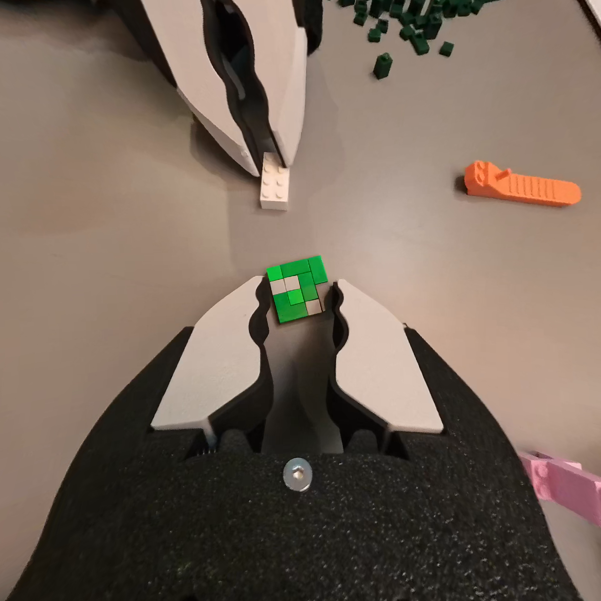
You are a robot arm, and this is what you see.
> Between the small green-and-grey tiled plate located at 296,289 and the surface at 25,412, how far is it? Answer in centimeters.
15.3
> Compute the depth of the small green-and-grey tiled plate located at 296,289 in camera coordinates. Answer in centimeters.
14.1
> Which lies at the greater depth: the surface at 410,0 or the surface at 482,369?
surface at 410,0
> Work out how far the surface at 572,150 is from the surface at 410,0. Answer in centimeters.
16.2
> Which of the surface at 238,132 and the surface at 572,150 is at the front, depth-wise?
surface at 238,132
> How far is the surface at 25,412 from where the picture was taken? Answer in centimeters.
12.9
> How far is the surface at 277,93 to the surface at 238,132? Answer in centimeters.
2.7
